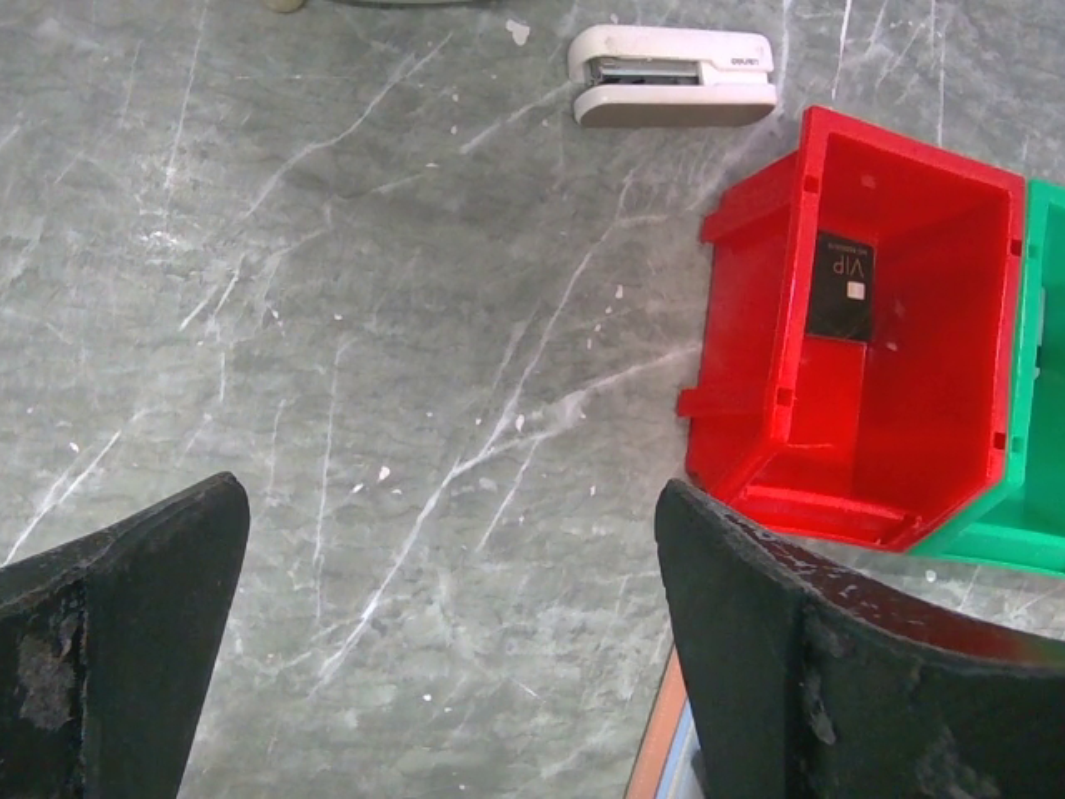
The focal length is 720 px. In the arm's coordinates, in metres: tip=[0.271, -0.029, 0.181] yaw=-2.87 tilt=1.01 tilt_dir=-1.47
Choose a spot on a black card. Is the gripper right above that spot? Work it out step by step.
Black card: pixel (844, 262)
Spot straight below the gripper: (356, 478)
Gap right in the image ~ 0.254 m
Gap up in the image ~ 0.119 m
Image right, in the arm's axes = (cos(yaw), sin(yaw)) = (cos(-2.87), sin(-2.87)) = (-0.963, -0.268)
Image up, in the arm's axes = (-sin(yaw), cos(yaw)) = (0.268, -0.963)
Move = gap right * image right + gap up * image up = 0.254 * (-0.963, -0.268) + 0.119 * (0.268, -0.963) = (-0.213, -0.183) m
Goal = tip + move = (0.271, -0.029) + (-0.213, -0.183) = (0.058, -0.212) m
Length of the move = sqrt((-0.213)**2 + (-0.183)**2) = 0.281 m
Lined up (within 0.02 m)? 0.281 >= 0.02, so no
